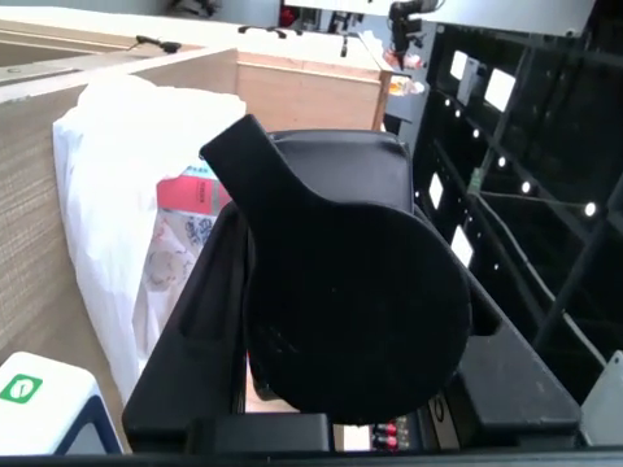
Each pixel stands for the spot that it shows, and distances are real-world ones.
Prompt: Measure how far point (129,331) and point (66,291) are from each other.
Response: Best guess: 7.8 cm.

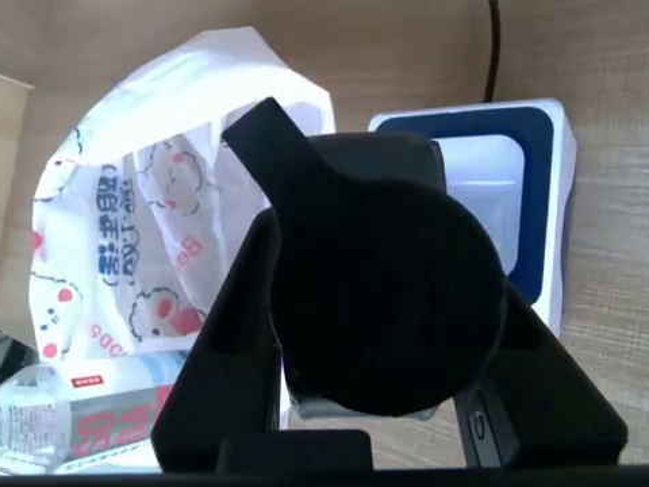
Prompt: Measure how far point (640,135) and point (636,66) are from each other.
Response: Best guess: 3.8 cm.

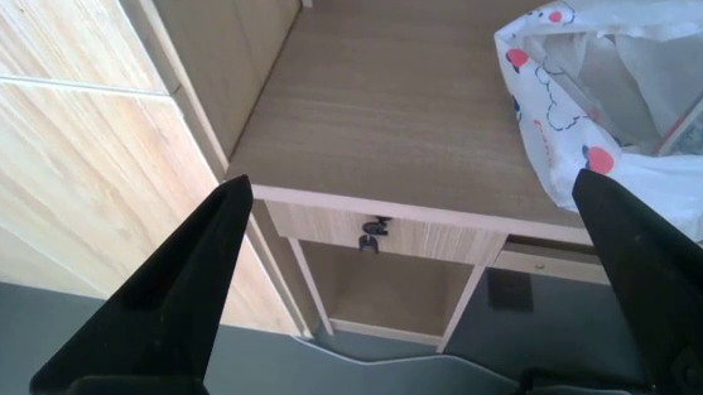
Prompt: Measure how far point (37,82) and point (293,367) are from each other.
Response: Best guess: 83.6 cm.

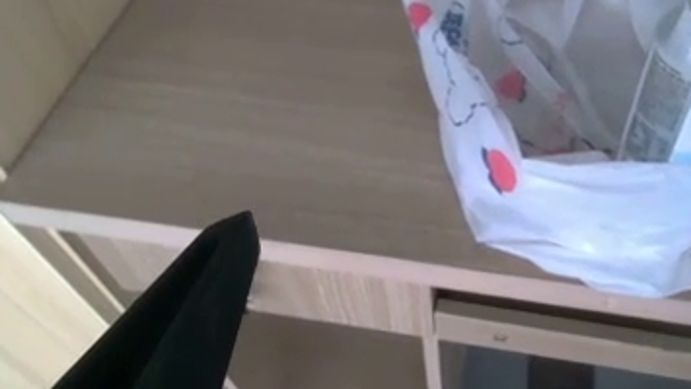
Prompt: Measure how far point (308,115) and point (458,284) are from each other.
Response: Best guess: 18.8 cm.

